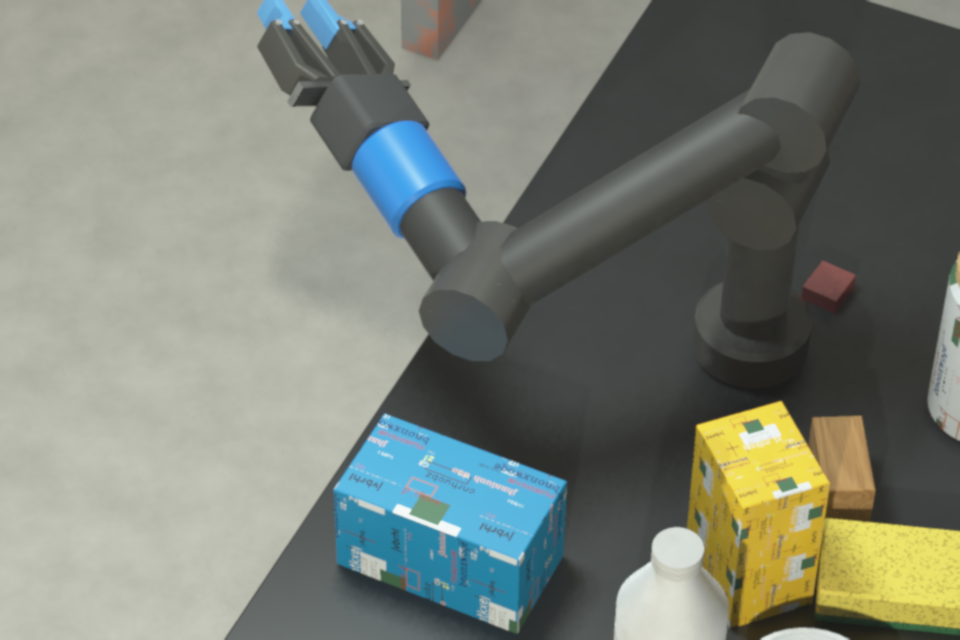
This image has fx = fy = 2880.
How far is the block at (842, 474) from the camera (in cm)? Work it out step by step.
Real span ≈ 7.1 cm
Endpoints: (832, 417), (851, 520)
Span in pixels = sqrt((851 - 832)^2 + (520 - 417)^2) = 105 px
Depth = focal length * real span / span in pixels = 2880 * 7.1 / 105 = 194.7 cm
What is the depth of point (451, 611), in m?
1.873
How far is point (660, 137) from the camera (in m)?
2.178
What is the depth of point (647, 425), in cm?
198.2
